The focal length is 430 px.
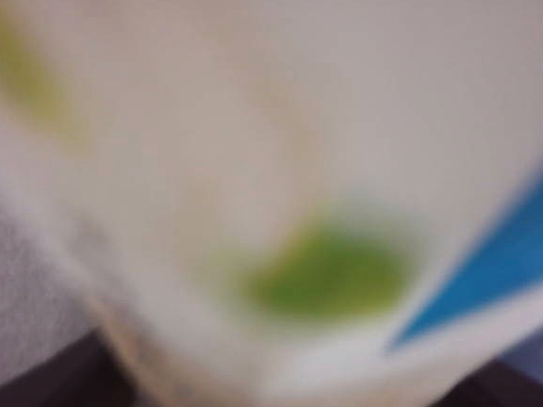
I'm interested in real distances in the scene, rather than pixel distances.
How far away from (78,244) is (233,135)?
9.2cm

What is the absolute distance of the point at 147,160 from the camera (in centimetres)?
20.9

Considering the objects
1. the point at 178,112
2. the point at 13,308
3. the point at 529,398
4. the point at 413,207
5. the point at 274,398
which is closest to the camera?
the point at 529,398

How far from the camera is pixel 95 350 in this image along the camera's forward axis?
9.5cm

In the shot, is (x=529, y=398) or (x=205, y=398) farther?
(x=205, y=398)

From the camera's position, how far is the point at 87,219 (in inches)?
8.47

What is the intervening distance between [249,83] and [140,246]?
0.296 ft

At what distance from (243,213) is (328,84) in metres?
0.081

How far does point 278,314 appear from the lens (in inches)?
5.10

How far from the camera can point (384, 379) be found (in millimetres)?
113

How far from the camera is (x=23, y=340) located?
0.544ft

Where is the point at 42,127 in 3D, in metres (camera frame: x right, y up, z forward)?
(-0.120, 0.040, 0.225)

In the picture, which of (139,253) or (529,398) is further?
(139,253)

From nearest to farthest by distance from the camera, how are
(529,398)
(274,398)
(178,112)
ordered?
(529,398) < (274,398) < (178,112)

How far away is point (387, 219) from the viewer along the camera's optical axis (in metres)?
0.136

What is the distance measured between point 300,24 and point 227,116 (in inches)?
2.09

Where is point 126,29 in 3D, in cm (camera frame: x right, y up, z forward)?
(-7.2, 8.7, 21.4)

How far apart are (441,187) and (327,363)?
7.4cm

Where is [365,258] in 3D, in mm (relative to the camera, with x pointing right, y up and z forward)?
(29, -17, 132)

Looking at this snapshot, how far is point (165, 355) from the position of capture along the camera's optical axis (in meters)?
0.143

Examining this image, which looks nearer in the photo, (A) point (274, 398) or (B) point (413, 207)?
(A) point (274, 398)

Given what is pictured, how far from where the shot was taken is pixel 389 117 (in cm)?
19.0
